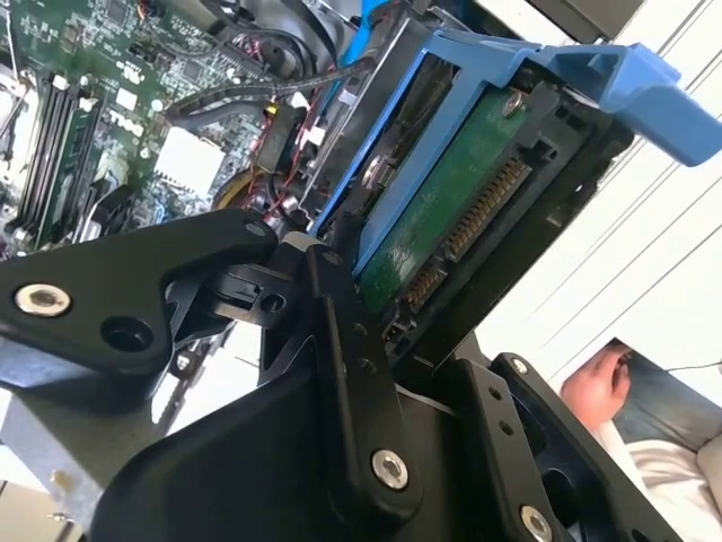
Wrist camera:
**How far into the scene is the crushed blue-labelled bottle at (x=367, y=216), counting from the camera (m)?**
I don't see any crushed blue-labelled bottle in this image.

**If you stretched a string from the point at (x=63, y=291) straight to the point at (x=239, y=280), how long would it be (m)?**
0.040 m

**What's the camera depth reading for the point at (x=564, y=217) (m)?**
0.089 m

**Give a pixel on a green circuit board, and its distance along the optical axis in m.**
(x=434, y=220), 0.107 m

